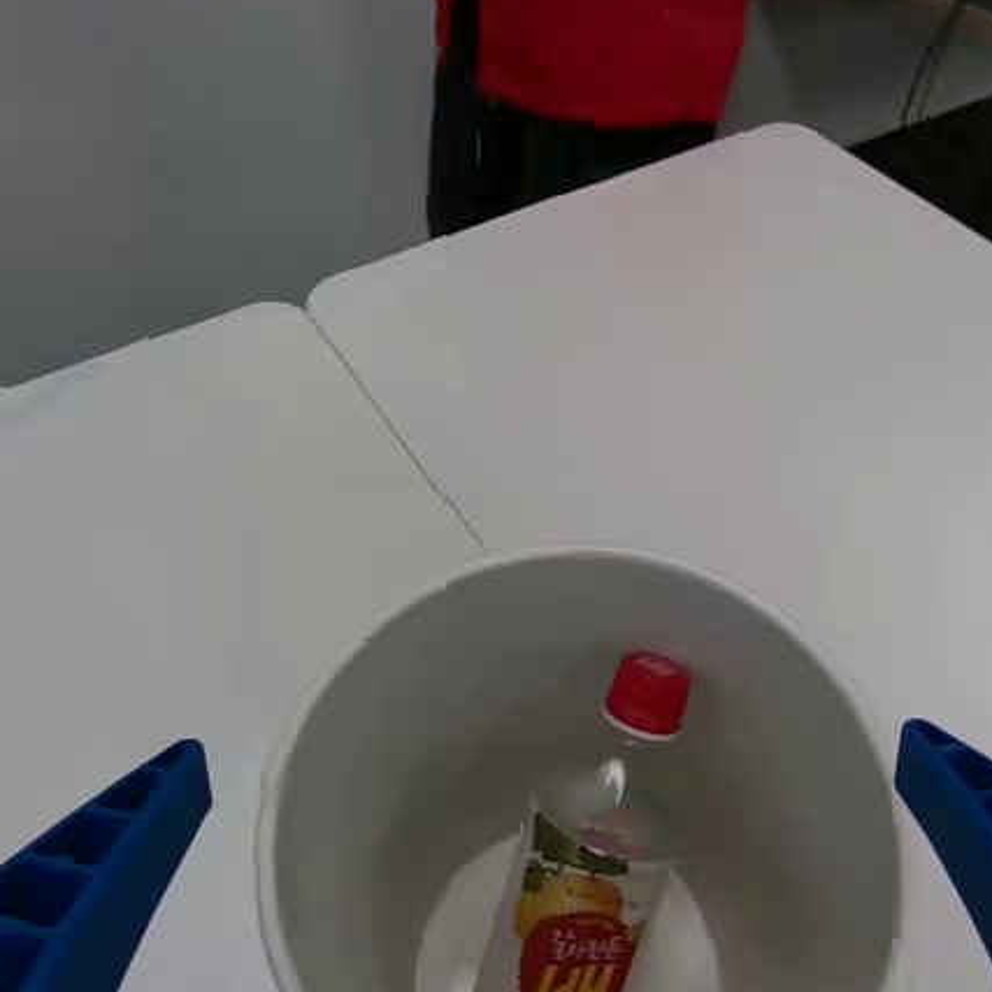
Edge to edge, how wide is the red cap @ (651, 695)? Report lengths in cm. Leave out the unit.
3.0
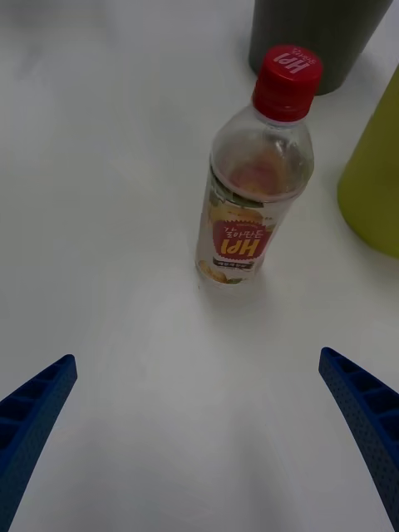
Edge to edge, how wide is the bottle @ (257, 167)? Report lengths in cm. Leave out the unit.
6.3
